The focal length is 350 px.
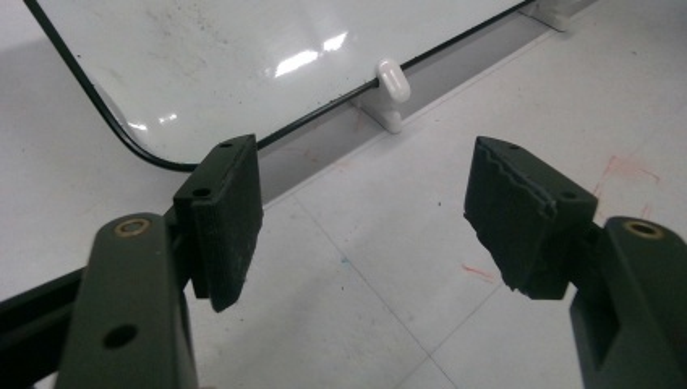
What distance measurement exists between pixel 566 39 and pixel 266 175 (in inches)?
9.09

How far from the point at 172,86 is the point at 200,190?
0.246 feet

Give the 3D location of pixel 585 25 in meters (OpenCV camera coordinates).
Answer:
(0.180, -0.124, 0.256)

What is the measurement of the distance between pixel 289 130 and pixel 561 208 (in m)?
0.109

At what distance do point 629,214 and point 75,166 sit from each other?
0.899ft

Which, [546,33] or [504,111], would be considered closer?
[504,111]

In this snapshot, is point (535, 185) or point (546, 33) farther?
point (546, 33)

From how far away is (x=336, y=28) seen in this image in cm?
16.0

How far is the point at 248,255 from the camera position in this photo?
0.304 ft

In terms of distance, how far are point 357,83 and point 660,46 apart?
0.235 m

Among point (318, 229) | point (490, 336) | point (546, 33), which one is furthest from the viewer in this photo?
point (546, 33)

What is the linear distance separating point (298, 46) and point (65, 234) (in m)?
0.133

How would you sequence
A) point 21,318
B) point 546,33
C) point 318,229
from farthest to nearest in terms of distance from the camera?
point 546,33 > point 318,229 > point 21,318

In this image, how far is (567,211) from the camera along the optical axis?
7.4 centimetres

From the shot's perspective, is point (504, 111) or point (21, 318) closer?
point (21, 318)

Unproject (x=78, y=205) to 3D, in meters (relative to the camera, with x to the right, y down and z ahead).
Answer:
(-0.124, 0.005, 0.164)

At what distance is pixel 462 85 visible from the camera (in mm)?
215

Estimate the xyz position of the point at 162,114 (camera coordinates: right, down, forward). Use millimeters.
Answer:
(-67, -30, 131)

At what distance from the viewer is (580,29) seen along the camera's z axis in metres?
0.252

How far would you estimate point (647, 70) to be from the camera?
228 millimetres

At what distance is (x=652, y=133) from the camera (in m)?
0.197

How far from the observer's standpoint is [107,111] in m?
0.124

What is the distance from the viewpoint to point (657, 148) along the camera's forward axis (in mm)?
190
